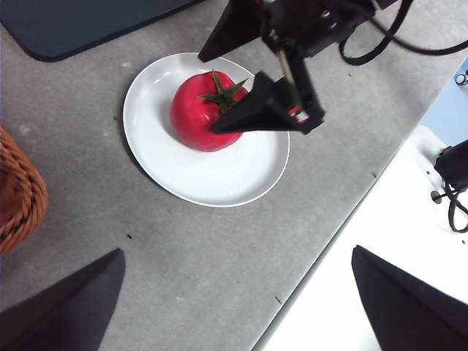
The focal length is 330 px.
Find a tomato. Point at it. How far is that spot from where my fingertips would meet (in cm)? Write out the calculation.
Where the fingertips would meet: pixel (242, 255), depth ≈ 12.3 cm
Tomato: pixel (195, 111), depth ≈ 32.0 cm
Forward = object depth - fingertip depth = 32.0 - 12.3 = 19.7 cm
Right of the fingertips ≈ -4.3 cm
Down from the fingertips ≈ -9.2 cm
Straight-line distance = √(forward² + right² + down²) = √(19.7² + (-4.3)² + (-9.2)²) = 22.2 cm
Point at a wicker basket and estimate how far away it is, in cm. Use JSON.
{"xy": [23, 193], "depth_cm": 23.0}
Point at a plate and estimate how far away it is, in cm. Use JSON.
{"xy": [229, 177], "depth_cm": 36.3}
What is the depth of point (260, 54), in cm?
45.2
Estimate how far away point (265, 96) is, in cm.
26.9
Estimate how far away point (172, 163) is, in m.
0.343
